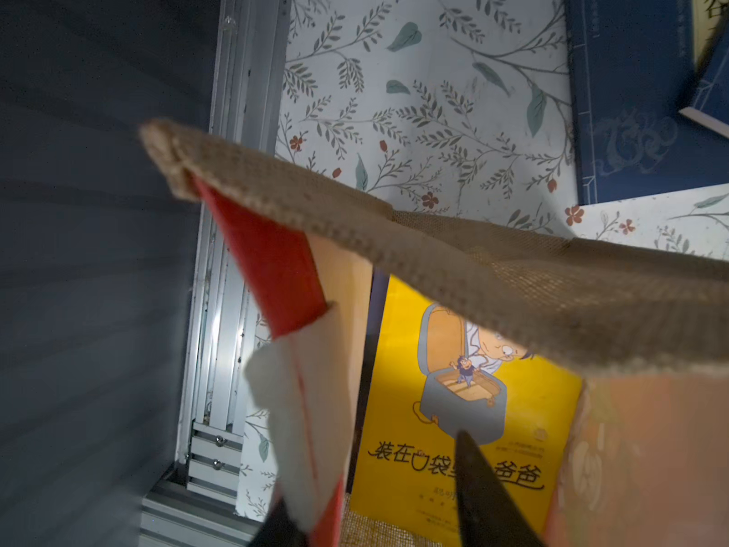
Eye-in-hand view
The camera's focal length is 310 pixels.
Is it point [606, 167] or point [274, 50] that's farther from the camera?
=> point [274, 50]
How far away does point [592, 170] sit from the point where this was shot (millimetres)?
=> 240
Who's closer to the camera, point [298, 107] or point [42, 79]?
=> point [42, 79]
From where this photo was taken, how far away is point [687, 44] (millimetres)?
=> 214
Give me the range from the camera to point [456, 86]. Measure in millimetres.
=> 265
